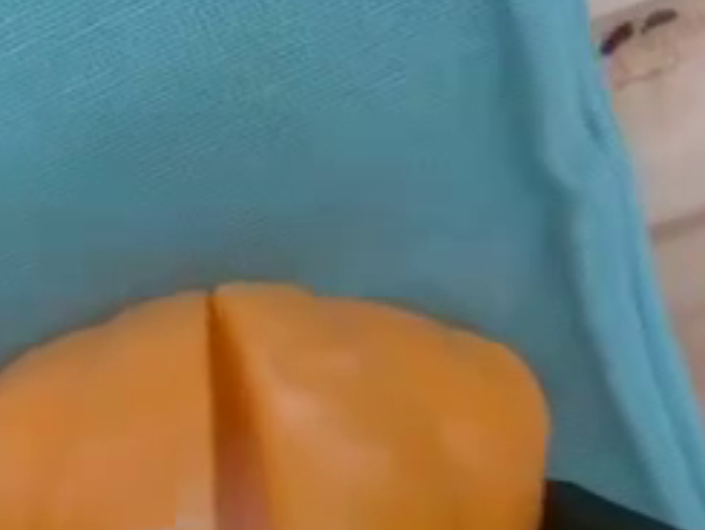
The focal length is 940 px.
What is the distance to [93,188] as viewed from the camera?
99 mm

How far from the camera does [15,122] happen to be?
9.6 cm

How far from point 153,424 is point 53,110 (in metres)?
0.037

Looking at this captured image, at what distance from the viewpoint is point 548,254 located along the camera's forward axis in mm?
112

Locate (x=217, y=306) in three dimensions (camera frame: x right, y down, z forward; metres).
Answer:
(-0.014, 0.004, 0.092)

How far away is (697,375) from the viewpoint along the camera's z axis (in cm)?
13.3

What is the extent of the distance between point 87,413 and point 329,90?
43 millimetres

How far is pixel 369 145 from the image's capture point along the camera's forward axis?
0.105 metres

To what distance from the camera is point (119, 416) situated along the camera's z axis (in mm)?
82

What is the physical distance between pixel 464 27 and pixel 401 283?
0.091 ft

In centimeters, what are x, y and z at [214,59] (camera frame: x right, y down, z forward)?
(-1.5, -2.1, 9.9)

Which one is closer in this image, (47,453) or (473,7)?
(47,453)

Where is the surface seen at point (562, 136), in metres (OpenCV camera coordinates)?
(0.021, -0.013, 0.109)

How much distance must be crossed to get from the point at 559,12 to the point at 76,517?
0.072m

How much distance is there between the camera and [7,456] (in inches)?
3.27

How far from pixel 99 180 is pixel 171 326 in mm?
20

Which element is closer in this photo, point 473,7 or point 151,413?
point 151,413

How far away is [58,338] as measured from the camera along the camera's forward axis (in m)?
0.097

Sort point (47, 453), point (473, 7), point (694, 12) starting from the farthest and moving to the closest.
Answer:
1. point (694, 12)
2. point (473, 7)
3. point (47, 453)

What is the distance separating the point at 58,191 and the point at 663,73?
73mm

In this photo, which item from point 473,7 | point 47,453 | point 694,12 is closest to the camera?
point 47,453

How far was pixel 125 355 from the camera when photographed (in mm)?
87

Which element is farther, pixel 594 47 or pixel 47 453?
pixel 594 47
